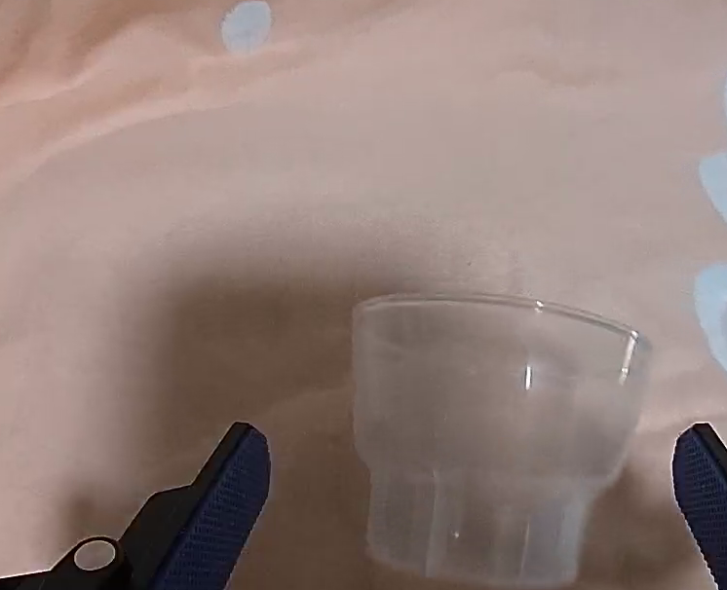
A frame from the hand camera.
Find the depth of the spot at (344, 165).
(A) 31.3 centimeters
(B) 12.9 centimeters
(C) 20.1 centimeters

(C) 20.1 centimeters

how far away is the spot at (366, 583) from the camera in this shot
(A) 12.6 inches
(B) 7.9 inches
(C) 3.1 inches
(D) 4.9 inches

(D) 4.9 inches

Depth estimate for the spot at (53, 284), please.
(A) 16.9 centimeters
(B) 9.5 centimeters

(A) 16.9 centimeters

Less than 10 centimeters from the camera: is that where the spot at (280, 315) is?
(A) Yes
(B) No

(B) No

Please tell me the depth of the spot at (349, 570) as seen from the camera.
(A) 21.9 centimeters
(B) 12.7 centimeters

(B) 12.7 centimeters

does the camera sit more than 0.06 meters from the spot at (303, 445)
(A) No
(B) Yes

(B) Yes

